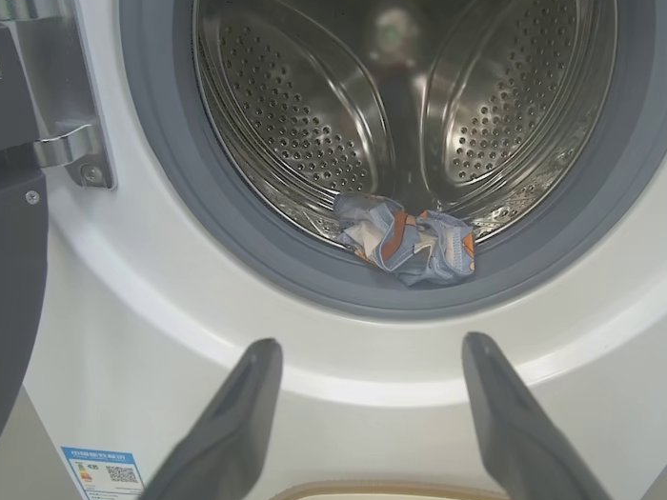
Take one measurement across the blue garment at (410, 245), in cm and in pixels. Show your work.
True span ≈ 10.0 cm
Opposite edges: (342, 227), (474, 262)
Span in pixels = √((474 − 342)² + (262 − 227)²) = 137 px
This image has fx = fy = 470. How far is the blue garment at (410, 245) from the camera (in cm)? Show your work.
Depth = focal length × true span / span in pixels = 470 × 10.0 / 137 = 34.3 cm
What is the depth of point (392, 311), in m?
0.356
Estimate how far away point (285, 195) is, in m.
0.328
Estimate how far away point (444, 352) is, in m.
0.381
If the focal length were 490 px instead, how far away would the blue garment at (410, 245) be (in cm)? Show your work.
Depth = focal length × true span / span in pixels = 490 × 10.0 / 137 = 35.8 cm
